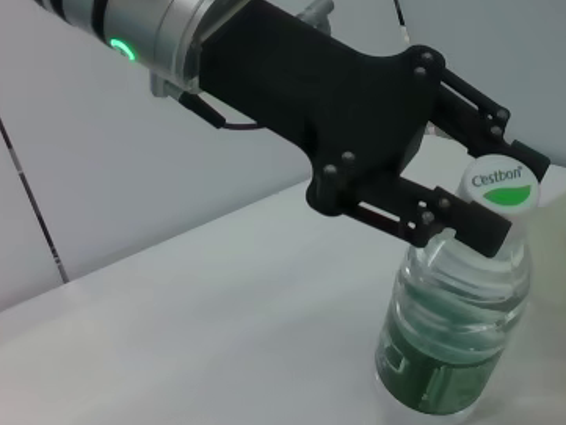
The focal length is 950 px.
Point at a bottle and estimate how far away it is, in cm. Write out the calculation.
Location: (457, 305)
Edge pixels: (401, 265), (517, 321)
Span in pixels = sqrt((517 - 401)^2 + (321 - 265)^2) = 129 px
True span: about 5.9 cm
Depth = focal length * true span / span in pixels = 950 * 5.9 / 129 = 43.4 cm
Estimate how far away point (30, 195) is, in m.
0.844
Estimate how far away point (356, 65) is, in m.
0.385
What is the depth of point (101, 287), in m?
0.835
